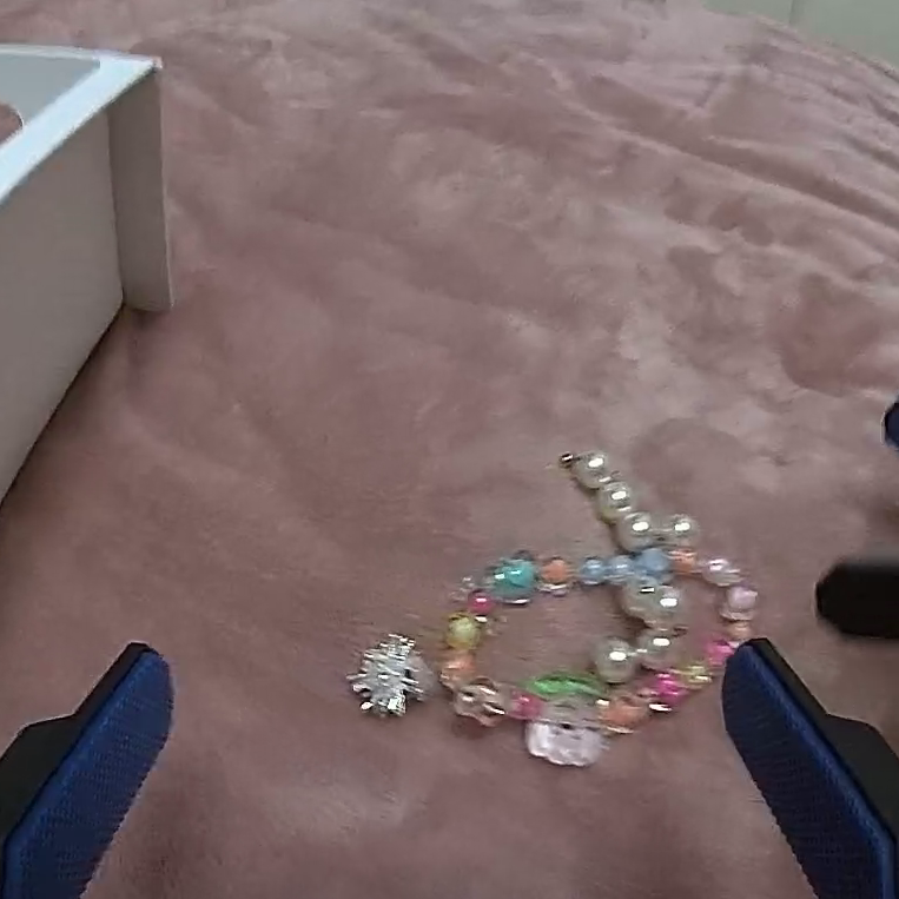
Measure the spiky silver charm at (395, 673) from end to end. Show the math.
Actual size ≈ 1.9 cm
Edges: (357, 700), (422, 655)
Apparent size = √((422 − 357)² + (700 − 655)²) = 79 px
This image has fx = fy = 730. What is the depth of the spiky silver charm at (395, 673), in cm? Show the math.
Depth = focal length × actual size ÷ apparent size = 730 × 1.9 ÷ 79 = 17.6 cm
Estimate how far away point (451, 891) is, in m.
0.141
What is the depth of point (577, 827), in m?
0.151
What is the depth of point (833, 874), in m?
0.069
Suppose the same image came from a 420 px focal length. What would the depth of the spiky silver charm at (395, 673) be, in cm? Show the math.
Depth = focal length × actual size ÷ apparent size = 420 × 1.9 ÷ 79 = 10.1 cm
